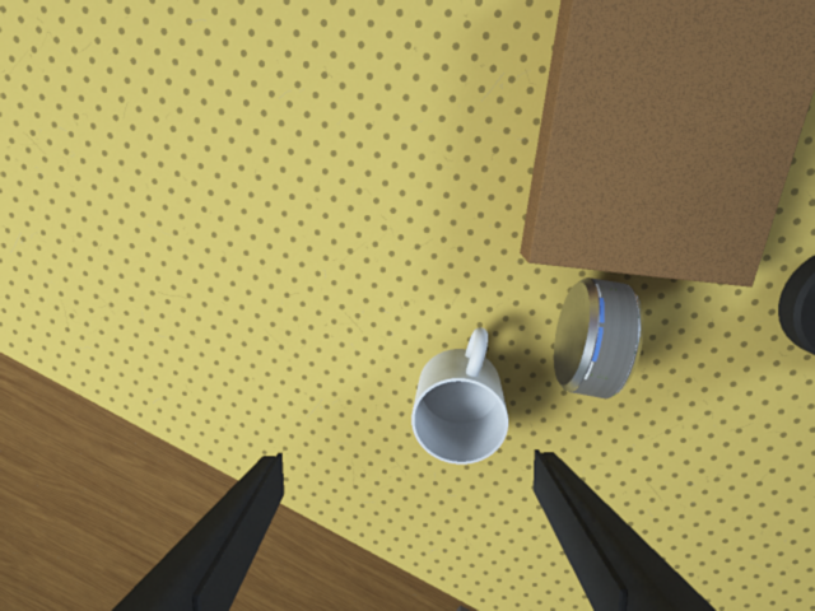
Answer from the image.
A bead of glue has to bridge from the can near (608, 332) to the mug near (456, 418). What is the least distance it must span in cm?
around 4.2 cm
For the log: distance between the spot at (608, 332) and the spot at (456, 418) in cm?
around 16.5 cm
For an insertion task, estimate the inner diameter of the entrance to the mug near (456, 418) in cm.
around 6.9 cm
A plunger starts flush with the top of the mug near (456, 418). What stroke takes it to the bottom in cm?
around 5.7 cm
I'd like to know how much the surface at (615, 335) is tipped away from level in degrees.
around 22°
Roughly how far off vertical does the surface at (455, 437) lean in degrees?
around 0°
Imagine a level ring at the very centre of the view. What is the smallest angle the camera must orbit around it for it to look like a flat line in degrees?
around 73°
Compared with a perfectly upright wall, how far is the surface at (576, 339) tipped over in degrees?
around 0°
